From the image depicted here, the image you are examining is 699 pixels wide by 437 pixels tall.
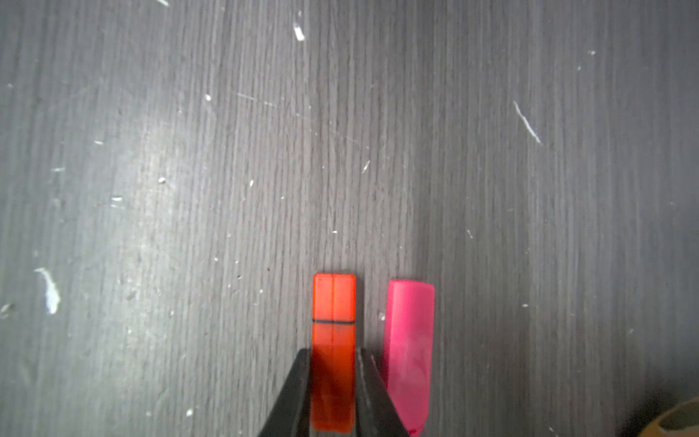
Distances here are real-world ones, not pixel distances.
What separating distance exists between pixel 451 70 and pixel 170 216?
138mm

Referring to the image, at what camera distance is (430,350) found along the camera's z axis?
0.322 feet

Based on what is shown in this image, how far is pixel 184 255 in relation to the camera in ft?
0.31

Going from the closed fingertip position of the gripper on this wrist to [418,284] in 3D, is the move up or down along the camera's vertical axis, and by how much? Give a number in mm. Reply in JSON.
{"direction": "up", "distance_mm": 26}

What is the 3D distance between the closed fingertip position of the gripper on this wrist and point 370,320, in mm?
20

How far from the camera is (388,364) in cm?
9.7

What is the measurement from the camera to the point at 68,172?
92mm

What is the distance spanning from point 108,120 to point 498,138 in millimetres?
169

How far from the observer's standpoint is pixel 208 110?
0.10 m

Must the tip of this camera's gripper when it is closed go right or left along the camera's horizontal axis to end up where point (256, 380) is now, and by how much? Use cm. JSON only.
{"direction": "left", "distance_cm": 3.2}

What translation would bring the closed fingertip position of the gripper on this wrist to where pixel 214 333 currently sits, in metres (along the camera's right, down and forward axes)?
(-0.048, -0.010, 0.000)

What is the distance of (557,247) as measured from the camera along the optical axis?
4.75 inches

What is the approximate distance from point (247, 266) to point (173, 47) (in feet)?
0.29

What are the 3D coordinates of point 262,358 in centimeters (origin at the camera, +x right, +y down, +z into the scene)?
(-2.9, 5.1, 9.7)

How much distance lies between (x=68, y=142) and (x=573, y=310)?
230 millimetres

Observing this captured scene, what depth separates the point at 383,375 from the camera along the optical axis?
100 mm

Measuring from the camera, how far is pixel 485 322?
11.3 centimetres

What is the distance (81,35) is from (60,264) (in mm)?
82

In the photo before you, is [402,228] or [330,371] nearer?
[330,371]

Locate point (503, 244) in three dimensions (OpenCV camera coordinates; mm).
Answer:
(79, 11, 116)

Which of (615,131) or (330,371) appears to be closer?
(330,371)

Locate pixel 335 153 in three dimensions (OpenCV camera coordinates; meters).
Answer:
(-0.001, -0.027, 0.107)

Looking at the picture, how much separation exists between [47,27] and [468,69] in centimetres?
17.6

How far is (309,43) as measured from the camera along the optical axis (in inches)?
4.24

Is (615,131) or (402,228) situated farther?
(615,131)
